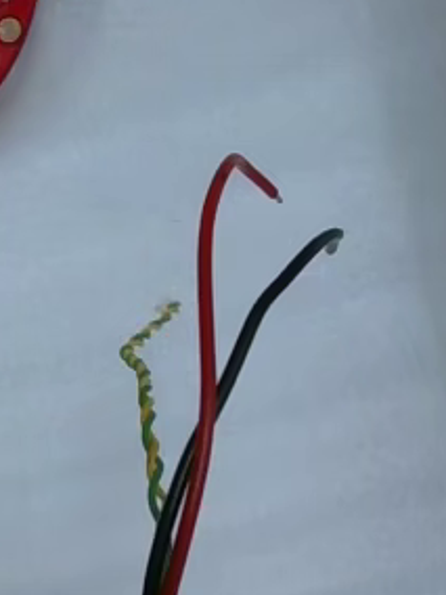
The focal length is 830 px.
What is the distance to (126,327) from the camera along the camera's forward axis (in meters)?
0.238

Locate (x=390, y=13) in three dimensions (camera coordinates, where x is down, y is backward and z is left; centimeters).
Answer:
(-7.6, -24.4, -4.5)

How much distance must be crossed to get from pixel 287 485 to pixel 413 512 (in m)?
0.040

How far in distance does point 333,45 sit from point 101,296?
93 millimetres

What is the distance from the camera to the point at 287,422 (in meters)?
0.244

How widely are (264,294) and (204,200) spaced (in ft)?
0.103

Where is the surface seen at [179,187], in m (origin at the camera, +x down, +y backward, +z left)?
(-0.030, -0.239, 0.013)

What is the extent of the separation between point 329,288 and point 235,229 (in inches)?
1.25

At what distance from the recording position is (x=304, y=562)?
24.5 centimetres

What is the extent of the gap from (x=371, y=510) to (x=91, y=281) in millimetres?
107

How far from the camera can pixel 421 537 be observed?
0.816 ft

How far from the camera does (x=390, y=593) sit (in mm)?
248

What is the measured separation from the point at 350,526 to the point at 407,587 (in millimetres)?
27

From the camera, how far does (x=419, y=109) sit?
24.6 cm

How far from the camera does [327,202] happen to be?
0.244 meters

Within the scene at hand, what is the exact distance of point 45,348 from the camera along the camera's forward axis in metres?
0.236

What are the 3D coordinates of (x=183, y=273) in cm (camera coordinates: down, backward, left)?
(-0.6, -23.9, 1.1)

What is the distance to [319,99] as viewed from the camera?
0.242m
